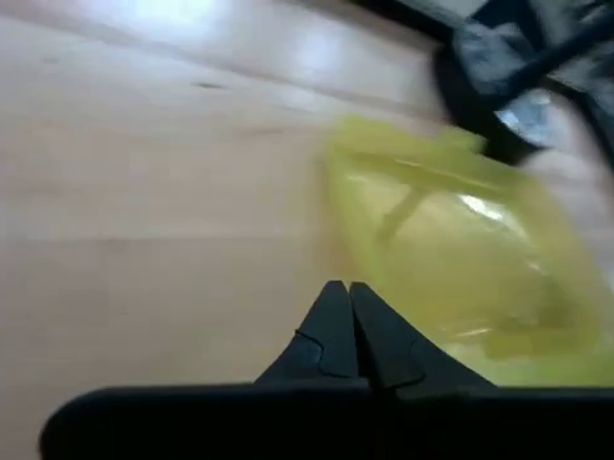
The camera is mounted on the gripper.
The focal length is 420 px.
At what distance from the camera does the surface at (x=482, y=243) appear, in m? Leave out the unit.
0.279
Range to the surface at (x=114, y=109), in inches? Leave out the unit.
6.7
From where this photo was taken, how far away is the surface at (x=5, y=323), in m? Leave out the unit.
0.121
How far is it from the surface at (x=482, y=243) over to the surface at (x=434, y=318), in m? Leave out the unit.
0.087
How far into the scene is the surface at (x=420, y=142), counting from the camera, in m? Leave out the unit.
0.276
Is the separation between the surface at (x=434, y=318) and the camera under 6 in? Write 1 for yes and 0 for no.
0
